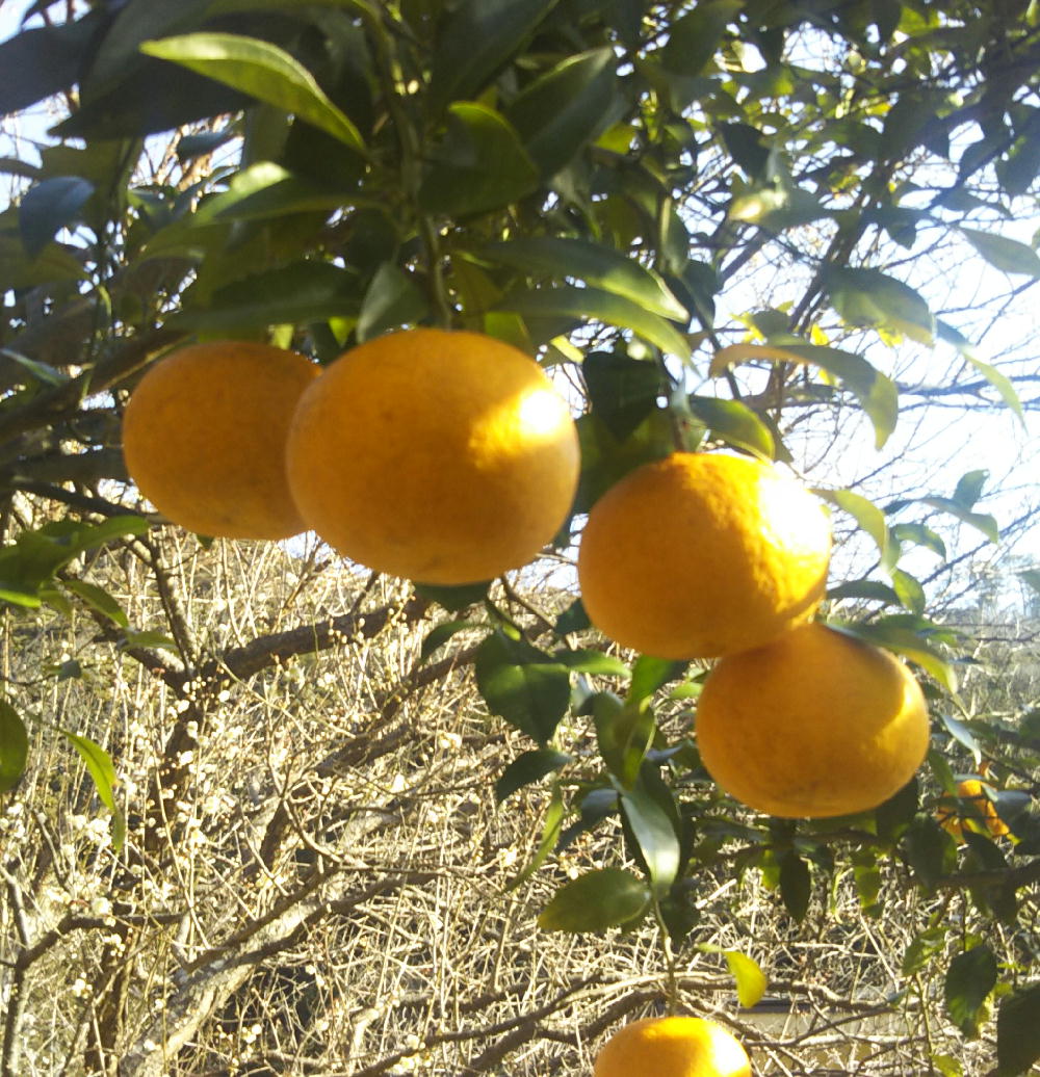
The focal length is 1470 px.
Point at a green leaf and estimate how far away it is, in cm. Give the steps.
Location: (258, 77)
Opposite edges: (146, 42), (363, 143)
Apparent span = √((363 - 146)² + (143 - 42)²) = 239 px
Actual span ≈ 5.9 cm
Depth = focal length × actual span / apparent span = 1470 × 5.9 / 239 = 36.3 cm
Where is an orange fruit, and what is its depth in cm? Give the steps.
Location: (435, 455)
Opposite edges: (288, 443), (576, 469)
Apparent span = √((576 - 288)² + (469 - 443)²) = 289 px
Actual span ≈ 7.9 cm
Depth = focal length × actual span / apparent span = 1470 × 7.9 / 289 = 40.2 cm
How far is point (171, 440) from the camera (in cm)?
45.7
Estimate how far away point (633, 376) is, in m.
0.49
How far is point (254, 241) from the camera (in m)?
0.46
